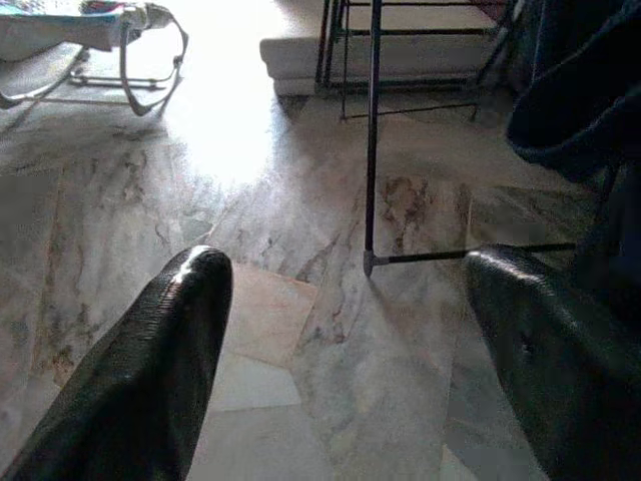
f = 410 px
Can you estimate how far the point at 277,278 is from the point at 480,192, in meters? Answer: Roughly 0.608m in a straight line.
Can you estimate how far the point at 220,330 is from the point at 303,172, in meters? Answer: Roughly 1.052m in a straight line.
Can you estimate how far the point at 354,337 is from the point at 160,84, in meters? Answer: Roughly 1.157m in a straight line.
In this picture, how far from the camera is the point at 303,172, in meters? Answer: That's 1.120m.
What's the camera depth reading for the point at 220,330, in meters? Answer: Estimated at 0.091m.
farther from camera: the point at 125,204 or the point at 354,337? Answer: That would be the point at 125,204.
